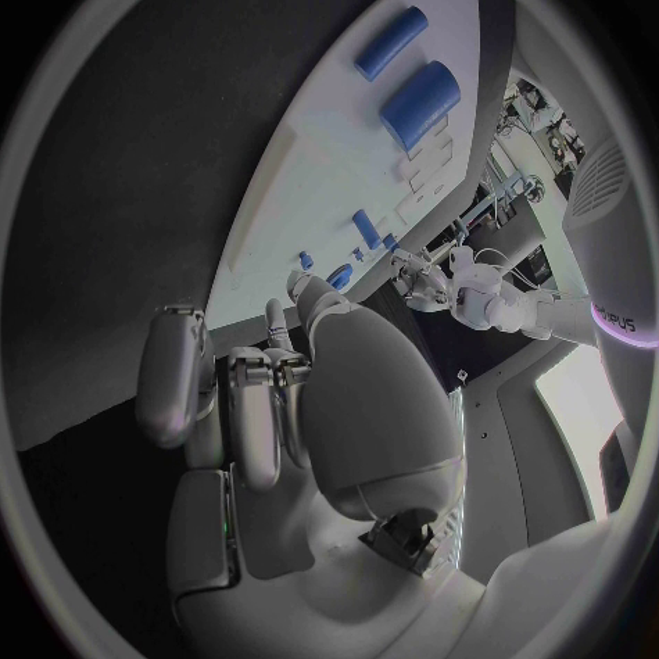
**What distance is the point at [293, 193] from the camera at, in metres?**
0.112 m.

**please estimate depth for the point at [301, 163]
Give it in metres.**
0.096 m.

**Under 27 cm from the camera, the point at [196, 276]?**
Yes.

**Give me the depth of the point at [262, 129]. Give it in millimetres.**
81 mm.

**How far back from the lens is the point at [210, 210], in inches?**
3.9 in.

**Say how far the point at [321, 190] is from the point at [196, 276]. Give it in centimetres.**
11.9 cm.

